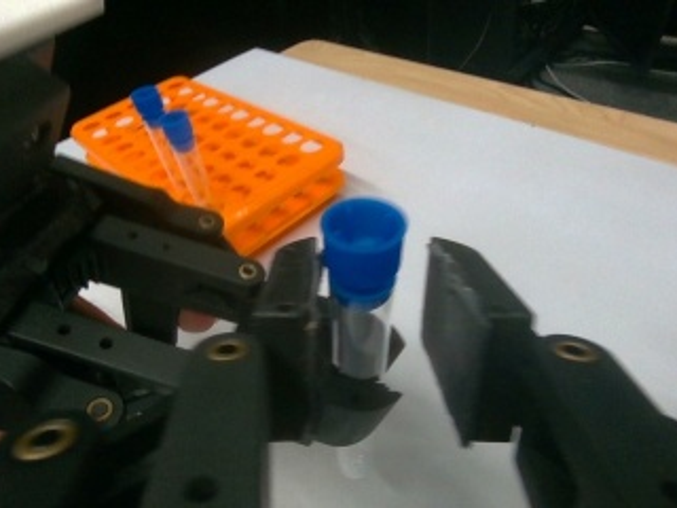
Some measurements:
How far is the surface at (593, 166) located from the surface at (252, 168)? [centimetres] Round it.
25
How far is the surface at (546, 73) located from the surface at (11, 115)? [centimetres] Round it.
197
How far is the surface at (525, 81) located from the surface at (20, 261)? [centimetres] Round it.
186
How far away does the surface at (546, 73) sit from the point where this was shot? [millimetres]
1747
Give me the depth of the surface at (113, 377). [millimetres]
100
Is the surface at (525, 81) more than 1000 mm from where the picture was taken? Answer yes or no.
Yes
